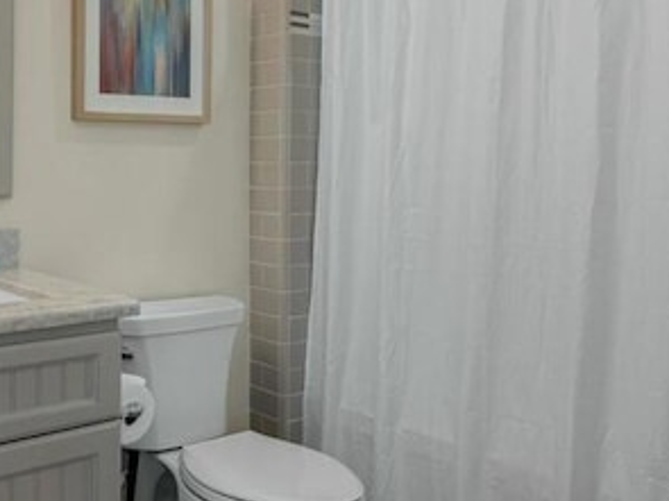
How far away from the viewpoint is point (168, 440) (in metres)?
2.06

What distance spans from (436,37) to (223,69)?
26.1 inches

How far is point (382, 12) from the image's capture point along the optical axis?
2.26 meters

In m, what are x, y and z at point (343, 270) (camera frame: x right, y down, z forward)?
(0.02, 0.06, 2.39)

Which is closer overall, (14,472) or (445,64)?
(14,472)

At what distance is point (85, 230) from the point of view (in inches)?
83.0

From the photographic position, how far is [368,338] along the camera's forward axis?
2.34m

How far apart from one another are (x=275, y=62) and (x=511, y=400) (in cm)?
115

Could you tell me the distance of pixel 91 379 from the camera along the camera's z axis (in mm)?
1491

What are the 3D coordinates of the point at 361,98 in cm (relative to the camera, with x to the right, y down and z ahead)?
(7, -43, 232)

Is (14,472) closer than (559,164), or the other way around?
(14,472)

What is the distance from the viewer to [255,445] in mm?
2064

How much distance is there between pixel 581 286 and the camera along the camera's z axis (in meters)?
1.89

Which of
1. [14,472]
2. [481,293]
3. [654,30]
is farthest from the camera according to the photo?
[481,293]

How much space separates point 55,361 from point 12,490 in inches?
9.2

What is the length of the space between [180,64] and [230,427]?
1.13m

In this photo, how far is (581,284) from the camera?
6.19 ft

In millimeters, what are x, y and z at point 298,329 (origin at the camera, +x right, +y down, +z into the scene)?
(-119, 241, 2526)

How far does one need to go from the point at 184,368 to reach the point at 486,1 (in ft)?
3.88

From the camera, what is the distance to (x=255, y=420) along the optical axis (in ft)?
8.51

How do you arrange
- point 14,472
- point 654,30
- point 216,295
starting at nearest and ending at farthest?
point 14,472 → point 654,30 → point 216,295

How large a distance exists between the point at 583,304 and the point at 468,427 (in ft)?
1.46
